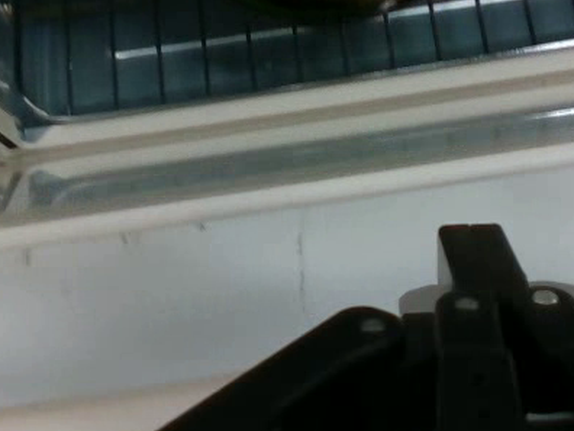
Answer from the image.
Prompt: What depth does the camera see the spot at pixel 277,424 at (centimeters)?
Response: 12 centimeters

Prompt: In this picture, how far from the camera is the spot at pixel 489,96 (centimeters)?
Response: 44 centimeters

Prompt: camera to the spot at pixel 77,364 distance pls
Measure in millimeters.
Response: 473 millimeters

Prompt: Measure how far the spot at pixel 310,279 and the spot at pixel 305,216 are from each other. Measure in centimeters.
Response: 4 centimeters

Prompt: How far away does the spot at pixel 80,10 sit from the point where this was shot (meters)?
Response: 0.49 meters

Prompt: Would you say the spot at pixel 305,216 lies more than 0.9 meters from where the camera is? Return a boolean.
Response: False

